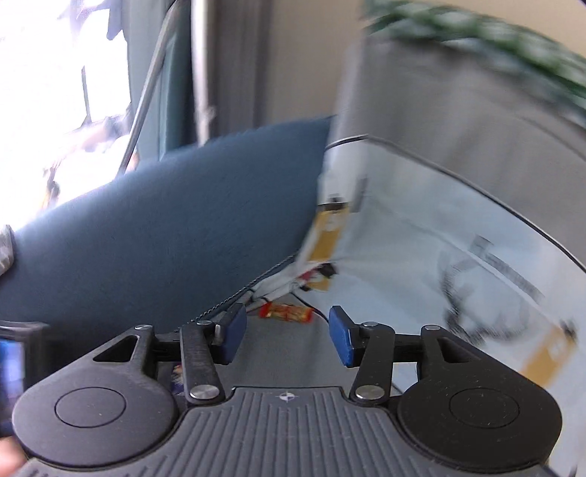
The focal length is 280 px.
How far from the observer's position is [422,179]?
0.37 meters

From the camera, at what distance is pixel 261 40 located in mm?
651

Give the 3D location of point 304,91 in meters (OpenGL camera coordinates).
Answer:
(0.033, 0.413, -0.711)

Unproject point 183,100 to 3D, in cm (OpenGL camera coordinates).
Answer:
(-27.4, 35.0, -60.5)

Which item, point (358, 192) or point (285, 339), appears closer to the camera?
point (285, 339)

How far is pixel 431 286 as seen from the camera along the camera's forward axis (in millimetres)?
367

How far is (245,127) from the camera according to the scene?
2.684ft

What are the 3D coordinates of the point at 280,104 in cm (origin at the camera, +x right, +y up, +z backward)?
(-3.8, 41.1, -78.7)

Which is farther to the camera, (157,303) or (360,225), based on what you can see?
(360,225)

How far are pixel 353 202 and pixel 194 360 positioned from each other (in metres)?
0.35

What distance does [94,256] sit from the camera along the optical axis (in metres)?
0.21

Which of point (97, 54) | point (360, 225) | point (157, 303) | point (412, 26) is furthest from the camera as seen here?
point (97, 54)

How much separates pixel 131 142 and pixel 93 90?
1.742ft

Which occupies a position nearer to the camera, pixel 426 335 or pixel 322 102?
pixel 426 335

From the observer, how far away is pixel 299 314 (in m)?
0.37

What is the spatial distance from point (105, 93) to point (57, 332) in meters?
0.98

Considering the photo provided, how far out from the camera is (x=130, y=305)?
0.22 m

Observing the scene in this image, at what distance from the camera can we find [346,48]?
563 millimetres

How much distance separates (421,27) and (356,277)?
0.39m

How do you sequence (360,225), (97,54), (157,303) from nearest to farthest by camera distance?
(157,303), (360,225), (97,54)

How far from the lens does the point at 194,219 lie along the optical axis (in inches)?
10.65

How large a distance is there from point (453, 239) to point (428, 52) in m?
0.28

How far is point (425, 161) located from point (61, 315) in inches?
18.40
